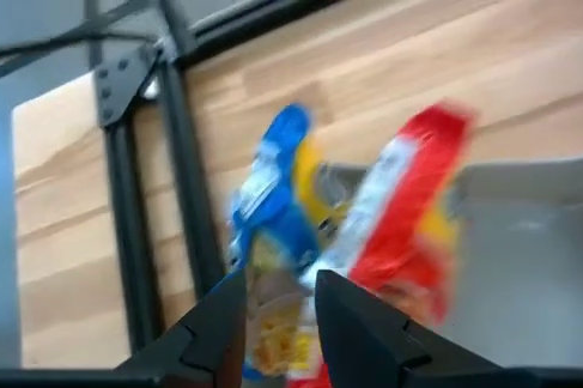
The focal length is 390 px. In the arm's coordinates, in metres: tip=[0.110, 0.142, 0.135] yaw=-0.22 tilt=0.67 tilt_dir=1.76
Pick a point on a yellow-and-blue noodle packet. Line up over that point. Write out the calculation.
Yellow-and-blue noodle packet: at (277, 205)
Going straight down, the gripper lands at: (333, 304)
Error right in the image ≈ -0.010 m
Error up in the image ≈ 0.038 m
Image right, in the arm's axes = (cos(yaw), sin(yaw)) = (cos(-0.22), sin(-0.22)) = (0.976, -0.218)
Image up, in the arm's axes = (-sin(yaw), cos(yaw)) = (0.218, 0.976)
Move = error right · image right + error up · image up = -0.010 · (0.976, -0.218) + 0.038 · (0.218, 0.976) = (-0.001, 0.039) m
New position = tip + move = (0.110, 0.142) + (-0.001, 0.039) = (0.109, 0.181) m
Distance to move = √((-0.001)² + 0.039²) = 0.039 m
Already lined up (within 0.02 m)? 0.039 ≥ 0.02, so no
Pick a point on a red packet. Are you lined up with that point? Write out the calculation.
Red packet: at (404, 205)
Going straight down, the gripper lands at: (333, 304)
Error right in the image ≈ 0.038 m
Error up in the image ≈ 0.029 m
Image right, in the arm's axes = (cos(yaw), sin(yaw)) = (cos(-0.22), sin(-0.22)) = (0.976, -0.218)
Image up, in the arm's axes = (-sin(yaw), cos(yaw)) = (0.218, 0.976)
Move = error right · image right + error up · image up = 0.038 · (0.976, -0.218) + 0.029 · (0.218, 0.976) = (0.043, 0.020) m
New position = tip + move = (0.110, 0.142) + (0.043, 0.020) = (0.153, 0.162) m
Distance to move = √(0.043² + 0.020²) = 0.047 m
Lined up (within 0.02 m)? 0.047 ≥ 0.02, so no
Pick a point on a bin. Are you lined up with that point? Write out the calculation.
Bin: at (541, 228)
Going straight down, the gripper lands at: (333, 304)
Error right in the image ≈ 0.120 m
Error up in the image ≈ 0.041 m
Image right, in the arm's axes = (cos(yaw), sin(yaw)) = (cos(-0.22), sin(-0.22)) = (0.976, -0.218)
Image up, in the arm's axes = (-sin(yaw), cos(yaw)) = (0.218, 0.976)
Move = error right · image right + error up · image up = 0.120 · (0.976, -0.218) + 0.041 · (0.218, 0.976) = (0.126, 0.014) m
New position = tip + move = (0.110, 0.142) + (0.126, 0.014) = (0.236, 0.156) m
Distance to move = √(0.126² + 0.014²) = 0.127 m
Lined up (within 0.02 m)? 0.127 ≥ 0.02, so no
